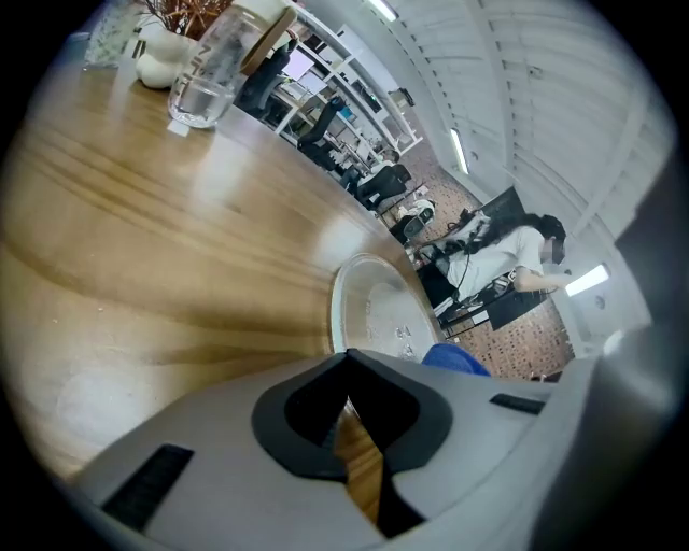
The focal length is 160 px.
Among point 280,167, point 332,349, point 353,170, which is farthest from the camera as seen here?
point 353,170

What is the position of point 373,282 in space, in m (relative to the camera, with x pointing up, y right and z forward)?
(-0.011, 0.036, 0.216)

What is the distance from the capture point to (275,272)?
0.12 m

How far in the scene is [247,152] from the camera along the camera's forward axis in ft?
0.51

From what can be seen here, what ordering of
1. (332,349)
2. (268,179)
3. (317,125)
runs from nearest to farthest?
(332,349) < (268,179) < (317,125)

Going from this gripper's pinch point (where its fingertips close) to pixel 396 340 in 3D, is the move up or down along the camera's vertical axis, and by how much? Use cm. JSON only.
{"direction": "down", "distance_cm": 2.7}

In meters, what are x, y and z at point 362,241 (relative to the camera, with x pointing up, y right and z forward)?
(0.058, 0.028, 0.282)

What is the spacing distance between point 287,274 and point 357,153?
2943 mm

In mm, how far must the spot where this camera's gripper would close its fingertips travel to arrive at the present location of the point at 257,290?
79

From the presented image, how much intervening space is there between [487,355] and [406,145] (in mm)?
4506

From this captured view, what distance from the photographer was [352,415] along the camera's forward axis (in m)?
0.11

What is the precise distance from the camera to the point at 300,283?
13.1 cm

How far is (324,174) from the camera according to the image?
1.075ft

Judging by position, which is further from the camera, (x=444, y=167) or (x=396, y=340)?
(x=444, y=167)

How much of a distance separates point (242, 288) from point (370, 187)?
7.486 feet

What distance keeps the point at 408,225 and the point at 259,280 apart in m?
3.51

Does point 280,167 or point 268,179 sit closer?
point 268,179

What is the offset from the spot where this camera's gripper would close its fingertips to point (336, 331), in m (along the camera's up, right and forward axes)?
(0.007, -0.016, 0.018)

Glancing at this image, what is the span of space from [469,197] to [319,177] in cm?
449.4

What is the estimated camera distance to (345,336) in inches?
5.48

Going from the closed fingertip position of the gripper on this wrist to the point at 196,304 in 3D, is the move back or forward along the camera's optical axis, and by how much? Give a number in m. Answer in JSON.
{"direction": "back", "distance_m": 0.043}

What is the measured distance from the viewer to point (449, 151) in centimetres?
303.0

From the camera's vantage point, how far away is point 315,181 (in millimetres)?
269

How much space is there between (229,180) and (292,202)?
0.07 metres

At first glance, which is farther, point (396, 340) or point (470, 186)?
point (470, 186)

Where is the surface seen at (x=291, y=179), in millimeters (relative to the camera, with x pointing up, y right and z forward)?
(135, -78, 205)

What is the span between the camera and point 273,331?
0.09 m
